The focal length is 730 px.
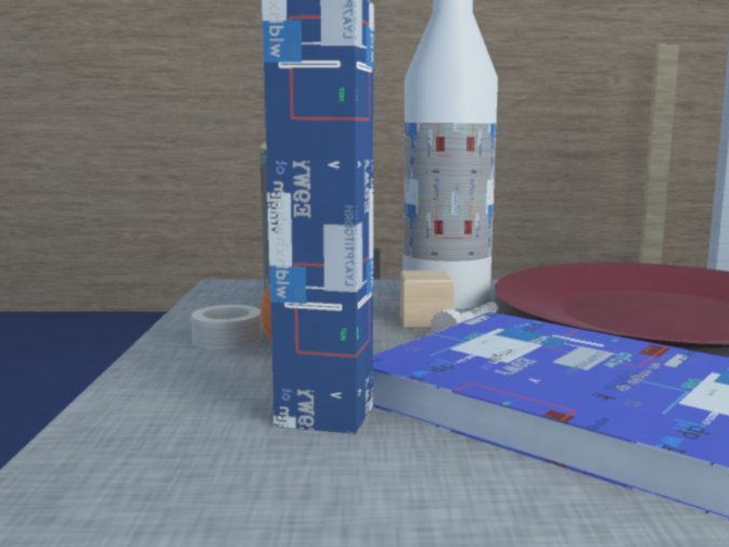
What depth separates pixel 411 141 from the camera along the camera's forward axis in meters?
0.586

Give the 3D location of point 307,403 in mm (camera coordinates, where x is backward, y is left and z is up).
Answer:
(-360, 28, -64)

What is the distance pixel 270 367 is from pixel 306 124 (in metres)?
0.180

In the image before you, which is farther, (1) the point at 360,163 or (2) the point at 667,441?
(1) the point at 360,163

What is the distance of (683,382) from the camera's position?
0.362 meters

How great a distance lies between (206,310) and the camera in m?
0.517

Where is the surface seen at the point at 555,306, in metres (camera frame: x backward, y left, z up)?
(-0.577, -0.154, -0.027)

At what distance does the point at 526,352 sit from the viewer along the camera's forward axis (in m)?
0.413

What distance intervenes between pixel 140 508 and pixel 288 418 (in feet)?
0.295

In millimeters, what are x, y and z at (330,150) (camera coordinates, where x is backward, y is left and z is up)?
(-332, 15, 56)

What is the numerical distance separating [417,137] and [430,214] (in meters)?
0.062

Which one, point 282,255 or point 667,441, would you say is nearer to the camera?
point 667,441

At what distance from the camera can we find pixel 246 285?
0.681 m

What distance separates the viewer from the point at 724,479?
0.275 metres

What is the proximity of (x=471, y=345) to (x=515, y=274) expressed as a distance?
0.754 feet

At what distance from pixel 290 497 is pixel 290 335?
83 millimetres

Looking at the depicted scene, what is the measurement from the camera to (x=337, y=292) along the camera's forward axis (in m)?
0.345

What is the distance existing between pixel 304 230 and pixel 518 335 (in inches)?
6.70

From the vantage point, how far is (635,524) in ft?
0.898

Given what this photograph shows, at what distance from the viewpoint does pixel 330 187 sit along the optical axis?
13.19 inches
